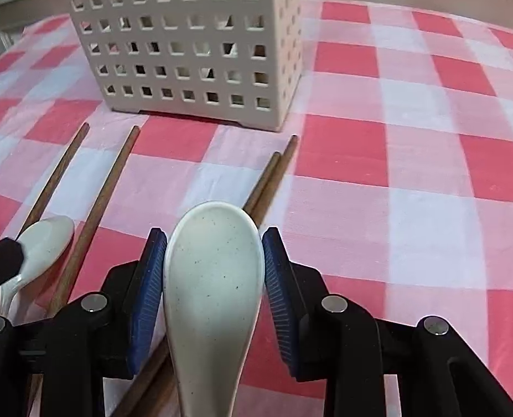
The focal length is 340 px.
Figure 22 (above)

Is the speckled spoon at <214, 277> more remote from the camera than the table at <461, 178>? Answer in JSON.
{"answer": false}
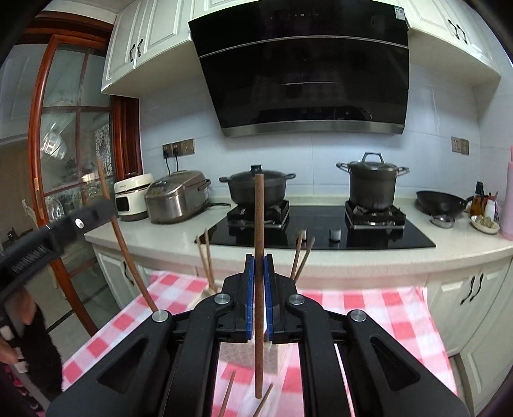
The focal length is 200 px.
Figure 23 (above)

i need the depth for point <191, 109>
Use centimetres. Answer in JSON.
{"answer_cm": 103.6}
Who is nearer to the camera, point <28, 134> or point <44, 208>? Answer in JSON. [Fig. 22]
{"answer": "point <44, 208>"}
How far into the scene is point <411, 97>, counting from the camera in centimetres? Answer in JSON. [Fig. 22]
{"answer_cm": 23.2}
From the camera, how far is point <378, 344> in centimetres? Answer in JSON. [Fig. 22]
{"answer_cm": 7.0}
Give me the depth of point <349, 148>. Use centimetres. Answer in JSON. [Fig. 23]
{"answer_cm": 88.4}
